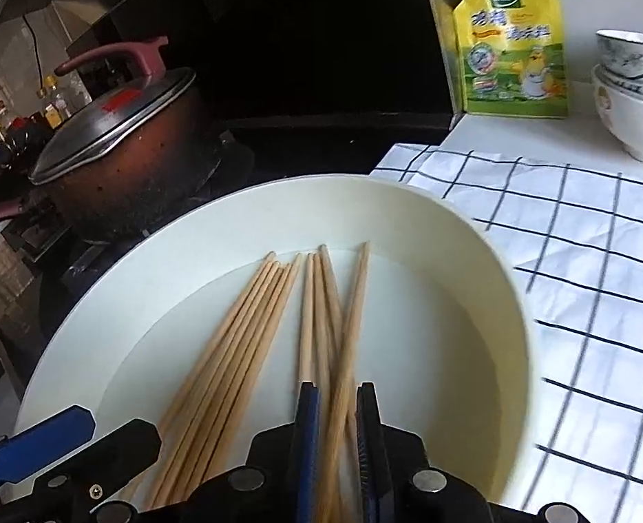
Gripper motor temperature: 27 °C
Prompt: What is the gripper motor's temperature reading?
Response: 27 °C

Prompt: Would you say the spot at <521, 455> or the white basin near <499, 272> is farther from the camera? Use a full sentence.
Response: Comparing the spot at <521, 455> with the white basin near <499, 272>, the object at greater depth is the white basin near <499, 272>.

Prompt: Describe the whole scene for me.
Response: This is a kitchen counter seen from just behind a gripper, whose black and blue jaws reach into a large white basin of wooden chopsticks. A reddish-brown pot with a lid sits on a stove at the left. On the right are a white cloth with a dark grid pattern, a yellow and green packet and some stacked bowls.

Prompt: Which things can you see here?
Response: I can see chopsticks, a large white basin, a lidded pot, a stove, a checked cloth, a yellow and green packet, stacked bowls, some bottles and the gripper's jaws.

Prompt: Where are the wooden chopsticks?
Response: The wooden chopsticks are in the large white basin.

